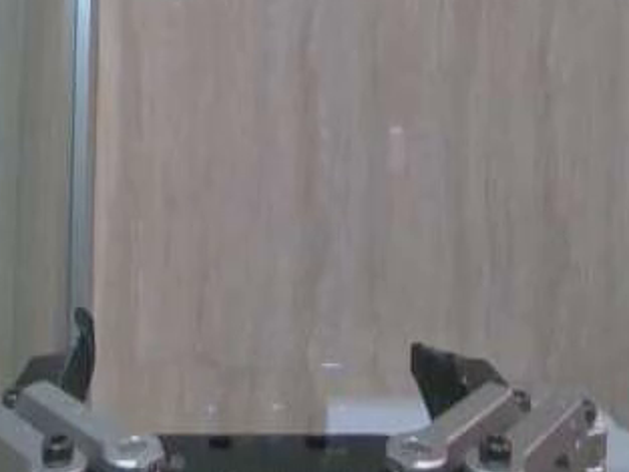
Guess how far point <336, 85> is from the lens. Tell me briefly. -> Depth: 1050 millimetres.
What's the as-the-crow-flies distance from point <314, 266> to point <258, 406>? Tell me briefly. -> Approximately 184 millimetres.
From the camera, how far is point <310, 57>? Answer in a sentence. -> That's 1042 millimetres.
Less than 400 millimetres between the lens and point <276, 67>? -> no
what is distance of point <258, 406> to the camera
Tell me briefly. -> Depth: 1019 millimetres.
